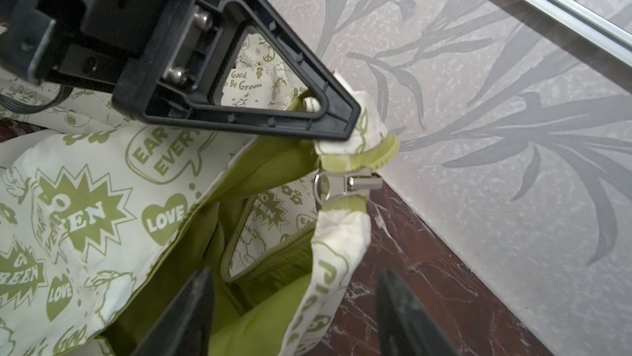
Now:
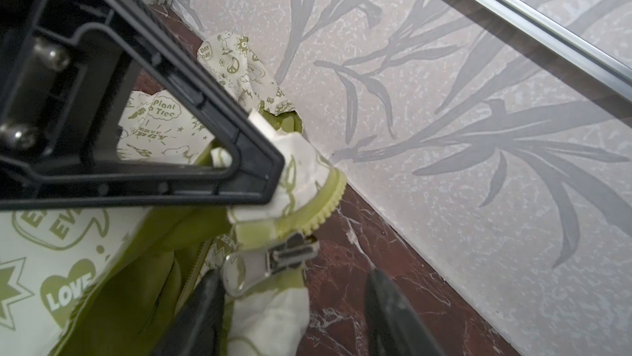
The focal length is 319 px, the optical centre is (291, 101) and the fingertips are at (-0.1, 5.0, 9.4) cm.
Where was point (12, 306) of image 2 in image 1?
[119, 226]
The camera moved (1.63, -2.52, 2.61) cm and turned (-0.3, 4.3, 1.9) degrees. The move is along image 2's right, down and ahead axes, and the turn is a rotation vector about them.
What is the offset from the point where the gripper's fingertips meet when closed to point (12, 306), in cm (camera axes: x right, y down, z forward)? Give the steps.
In image 1: (119, 226)
Lens distortion: small
With the camera's turn undone = (119, 226) rotated by (0.3, -4.3, -1.9) degrees = (92, 236)
Parallax in x = 92 - 12 = 80 px
Pixels from centre = 92 - 291 = -199 px
Depth = (focal length * move right - pixels from centre * move ahead) / parallax = (319 * 1.63 - (-199) * 2.61) / 80 = (519.97 - (-519.39)) / 80 = 1039.36 / 80 = 13.0 cm
Right of the camera: about -11.4 cm
Down from the camera: about 7.8 cm
Offset = (right, down, depth) - fingertips = (-11.4, 7.8, 13.0) - (-0.1, 5.0, 9.4) = (-11.3, 2.8, 3.6) cm
Between the fingers? no
